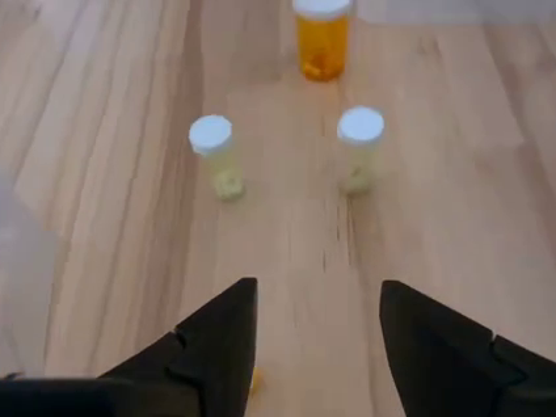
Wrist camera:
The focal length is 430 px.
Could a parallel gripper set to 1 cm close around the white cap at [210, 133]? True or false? False
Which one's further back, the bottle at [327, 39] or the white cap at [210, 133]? My answer is the bottle.
